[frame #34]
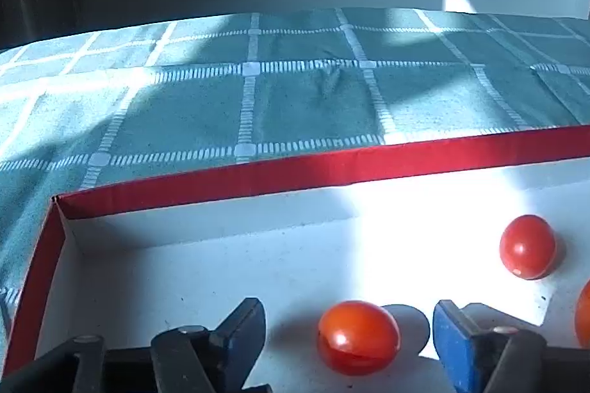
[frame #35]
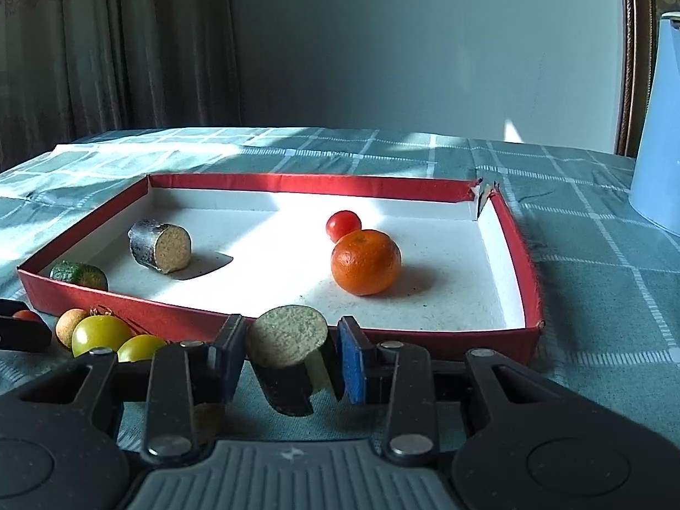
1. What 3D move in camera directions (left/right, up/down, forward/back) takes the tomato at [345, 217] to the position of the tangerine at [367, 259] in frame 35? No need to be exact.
0 cm right / 3 cm down / 6 cm back
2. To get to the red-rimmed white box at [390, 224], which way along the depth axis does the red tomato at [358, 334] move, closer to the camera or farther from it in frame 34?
farther
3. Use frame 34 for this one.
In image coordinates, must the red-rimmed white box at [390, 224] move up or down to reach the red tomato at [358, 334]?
down
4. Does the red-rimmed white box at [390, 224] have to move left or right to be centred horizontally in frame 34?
left
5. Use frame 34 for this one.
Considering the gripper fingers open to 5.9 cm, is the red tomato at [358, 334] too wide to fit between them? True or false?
false
